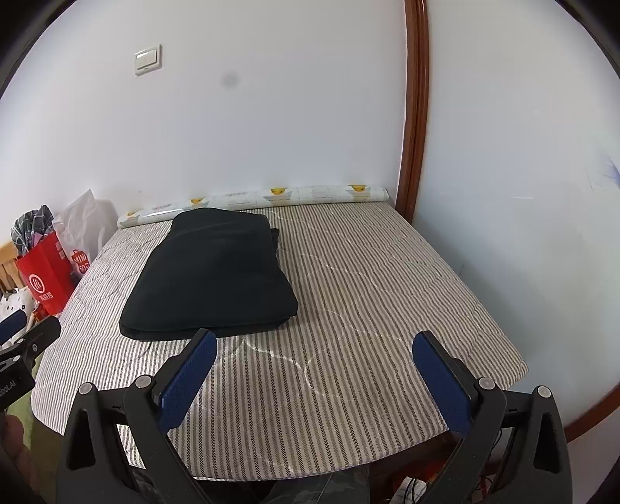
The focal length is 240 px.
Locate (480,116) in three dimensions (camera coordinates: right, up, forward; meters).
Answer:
(0.405, 0.354, 0.394)

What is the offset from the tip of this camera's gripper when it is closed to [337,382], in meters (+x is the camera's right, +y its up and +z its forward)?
(0.028, -0.112, 0.139)

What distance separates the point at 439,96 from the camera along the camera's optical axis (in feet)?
1.633

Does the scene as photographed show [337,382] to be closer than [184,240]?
Yes

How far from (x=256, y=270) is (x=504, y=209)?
0.544 m

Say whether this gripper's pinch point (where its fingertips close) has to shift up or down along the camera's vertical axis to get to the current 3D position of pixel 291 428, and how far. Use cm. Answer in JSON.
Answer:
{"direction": "down", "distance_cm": 14.7}

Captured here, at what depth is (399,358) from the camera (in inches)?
11.53

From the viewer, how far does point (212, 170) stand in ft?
2.033

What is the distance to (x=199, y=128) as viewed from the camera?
54.1cm

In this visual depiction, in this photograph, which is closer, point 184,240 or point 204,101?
point 184,240

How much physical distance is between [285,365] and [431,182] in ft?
2.169

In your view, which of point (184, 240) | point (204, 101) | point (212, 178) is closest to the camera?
point (184, 240)

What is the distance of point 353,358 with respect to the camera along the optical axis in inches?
11.75

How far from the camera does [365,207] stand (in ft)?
2.259

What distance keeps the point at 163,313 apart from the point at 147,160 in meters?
0.546

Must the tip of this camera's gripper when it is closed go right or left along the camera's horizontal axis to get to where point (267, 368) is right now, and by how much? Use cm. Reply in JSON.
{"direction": "left", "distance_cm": 5.9}

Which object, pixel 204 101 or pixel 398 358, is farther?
pixel 204 101

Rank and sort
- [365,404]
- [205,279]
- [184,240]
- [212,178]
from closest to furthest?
[365,404] < [205,279] < [184,240] < [212,178]

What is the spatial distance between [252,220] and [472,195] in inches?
21.09

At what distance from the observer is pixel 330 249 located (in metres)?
0.504

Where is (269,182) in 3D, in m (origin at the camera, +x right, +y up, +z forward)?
(-0.130, 0.238, 0.678)

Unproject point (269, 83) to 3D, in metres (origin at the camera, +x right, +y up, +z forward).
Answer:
(-0.119, 0.491, 0.514)

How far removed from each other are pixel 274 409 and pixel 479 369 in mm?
289

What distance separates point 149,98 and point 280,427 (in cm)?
81.0

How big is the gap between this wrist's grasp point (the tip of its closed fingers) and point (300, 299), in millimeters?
259

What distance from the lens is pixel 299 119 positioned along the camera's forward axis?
593mm

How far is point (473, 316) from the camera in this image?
346 mm
